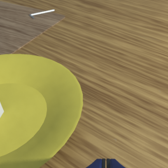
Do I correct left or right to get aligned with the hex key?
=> Left.
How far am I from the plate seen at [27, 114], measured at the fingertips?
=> ~110mm.
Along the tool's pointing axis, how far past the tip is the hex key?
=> ~303mm.
